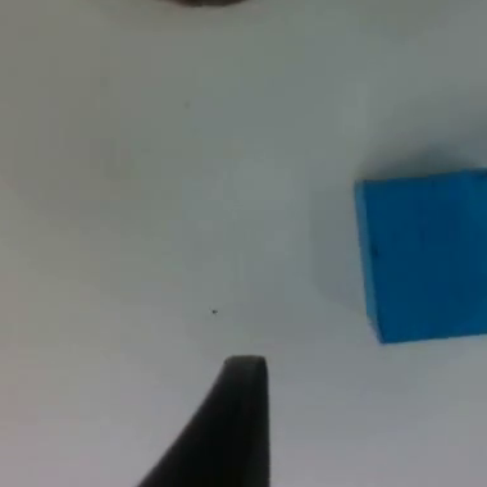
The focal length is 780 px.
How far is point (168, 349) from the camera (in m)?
0.291
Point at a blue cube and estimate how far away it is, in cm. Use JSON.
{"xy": [445, 240], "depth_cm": 23.9}
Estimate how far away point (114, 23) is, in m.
0.292
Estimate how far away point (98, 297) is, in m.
0.292
